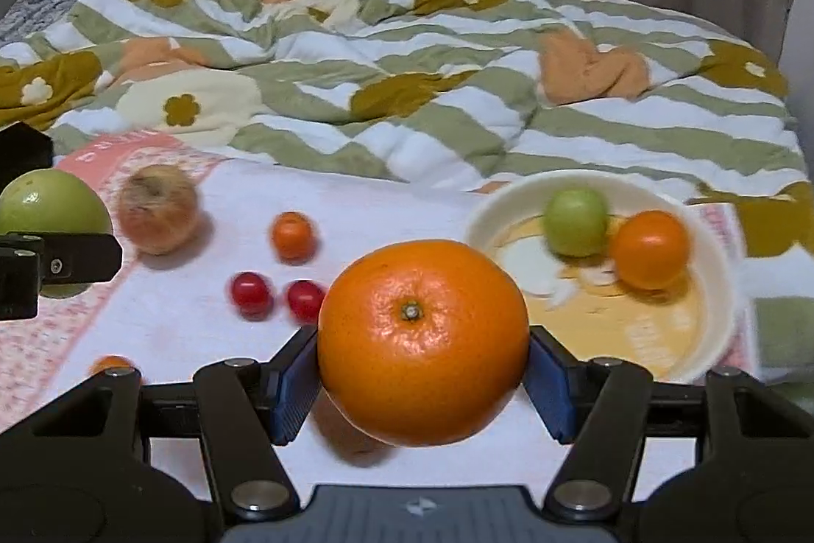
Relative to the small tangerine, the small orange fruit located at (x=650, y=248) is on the right in the image.
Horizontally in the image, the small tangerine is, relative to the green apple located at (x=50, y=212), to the right.
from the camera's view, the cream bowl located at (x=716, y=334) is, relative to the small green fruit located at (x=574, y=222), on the right.
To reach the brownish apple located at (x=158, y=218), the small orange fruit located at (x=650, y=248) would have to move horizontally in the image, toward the left.
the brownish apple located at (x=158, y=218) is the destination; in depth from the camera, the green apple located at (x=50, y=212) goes farther
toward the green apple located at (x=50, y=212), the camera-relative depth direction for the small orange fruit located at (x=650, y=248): closer
